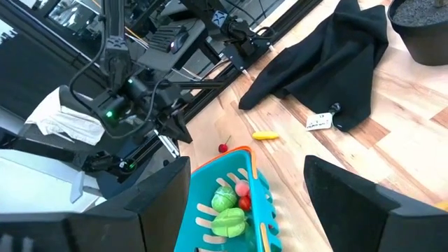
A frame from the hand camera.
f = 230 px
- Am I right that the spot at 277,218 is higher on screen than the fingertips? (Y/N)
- N
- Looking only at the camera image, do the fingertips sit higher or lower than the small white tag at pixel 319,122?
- lower
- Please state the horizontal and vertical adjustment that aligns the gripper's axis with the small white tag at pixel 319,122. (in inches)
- 6.5 in right, 3.6 in down
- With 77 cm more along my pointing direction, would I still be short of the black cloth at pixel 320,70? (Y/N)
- N
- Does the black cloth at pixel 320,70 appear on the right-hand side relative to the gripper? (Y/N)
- Y
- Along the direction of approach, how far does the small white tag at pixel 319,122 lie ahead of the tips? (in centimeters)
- 31.9 cm
